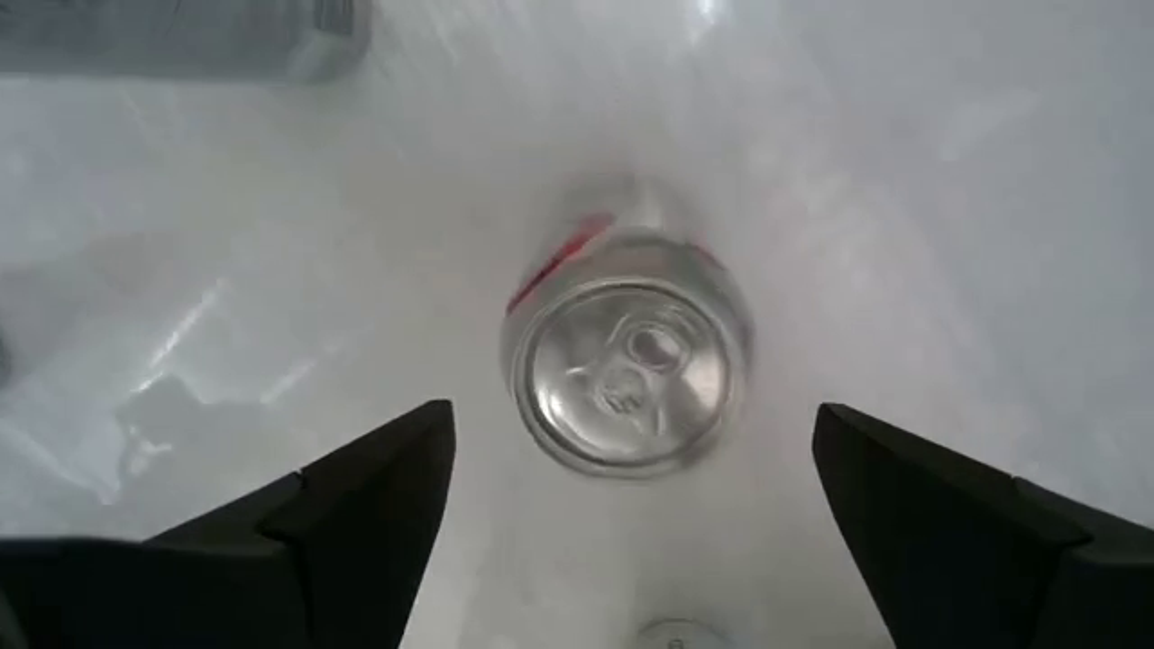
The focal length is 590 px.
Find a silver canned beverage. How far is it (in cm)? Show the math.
Location: (626, 334)
Endpoints: (512, 396), (727, 275)
Span in pixels = √((727 - 512)² + (396 - 275)²) = 247 px
Real span ≈ 11.2 cm
Distance = focal length × real span / span in pixels = 590 × 11.2 / 247 = 26.8 cm
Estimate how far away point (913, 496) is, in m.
0.080
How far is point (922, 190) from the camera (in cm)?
24.1
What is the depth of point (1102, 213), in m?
0.241
